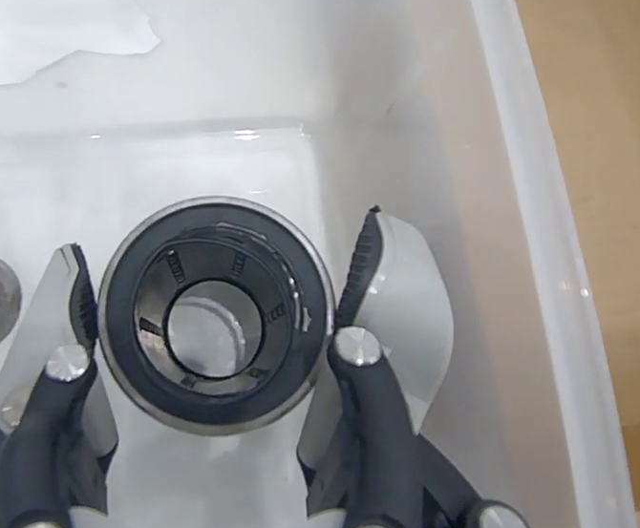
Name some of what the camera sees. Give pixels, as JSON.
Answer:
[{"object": "black ring-shaped bearing", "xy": [215, 321]}]

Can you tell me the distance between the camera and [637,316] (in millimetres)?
198

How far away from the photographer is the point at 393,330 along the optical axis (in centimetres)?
10.0

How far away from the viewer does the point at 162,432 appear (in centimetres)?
15.4

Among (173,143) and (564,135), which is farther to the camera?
(564,135)

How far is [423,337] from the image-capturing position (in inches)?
3.96

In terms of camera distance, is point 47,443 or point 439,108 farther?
point 439,108

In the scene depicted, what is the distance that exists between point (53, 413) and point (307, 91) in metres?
0.138

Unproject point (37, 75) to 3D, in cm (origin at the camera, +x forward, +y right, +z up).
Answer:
(12.8, -9.0, 6.0)

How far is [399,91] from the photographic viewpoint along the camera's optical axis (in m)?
0.126

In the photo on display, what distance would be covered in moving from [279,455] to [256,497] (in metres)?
0.016

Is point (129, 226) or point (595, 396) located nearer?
point (595, 396)

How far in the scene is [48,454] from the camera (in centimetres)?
6.5

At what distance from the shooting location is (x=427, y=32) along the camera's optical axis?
11.0 centimetres

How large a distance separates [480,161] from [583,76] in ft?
0.521

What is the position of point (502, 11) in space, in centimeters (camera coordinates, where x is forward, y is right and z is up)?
(9.4, 3.6, 5.0)

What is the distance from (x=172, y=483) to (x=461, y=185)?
0.131 meters

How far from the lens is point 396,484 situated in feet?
0.236
